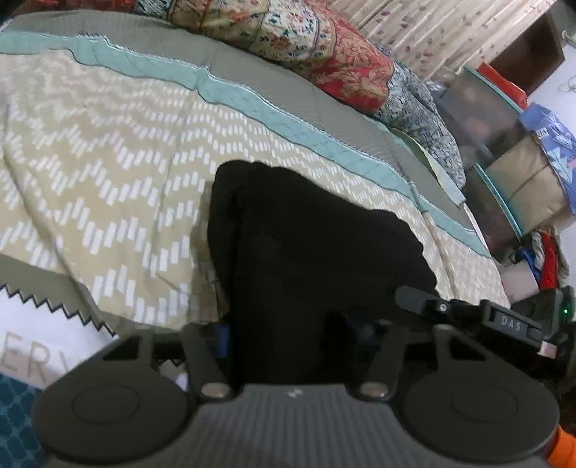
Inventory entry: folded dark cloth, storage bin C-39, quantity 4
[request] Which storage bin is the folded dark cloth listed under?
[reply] The folded dark cloth is listed under storage bin C-39.
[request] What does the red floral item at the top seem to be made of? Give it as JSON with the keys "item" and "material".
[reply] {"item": "red floral item", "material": "fabric"}
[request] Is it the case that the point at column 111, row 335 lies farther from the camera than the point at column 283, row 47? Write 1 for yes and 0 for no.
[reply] 0
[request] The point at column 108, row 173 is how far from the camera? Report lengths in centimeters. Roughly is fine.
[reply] 15 cm
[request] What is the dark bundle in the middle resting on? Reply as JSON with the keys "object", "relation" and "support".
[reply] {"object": "dark bundle", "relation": "on", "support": "patterned fabric"}
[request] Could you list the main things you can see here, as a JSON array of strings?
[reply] ["dark cloth bundle", "light patterned fabric with blue-green trim", "red floral fabric", "black gripper"]
